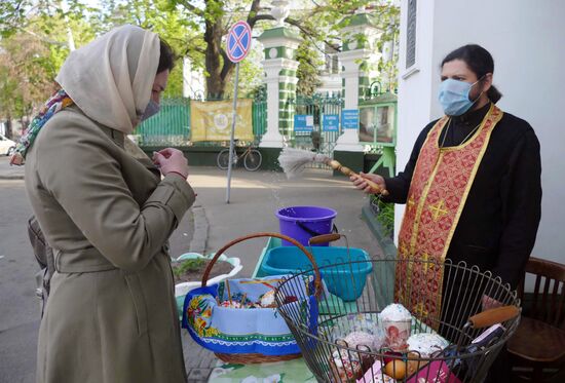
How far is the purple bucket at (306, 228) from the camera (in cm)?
285.9
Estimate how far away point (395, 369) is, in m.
1.088
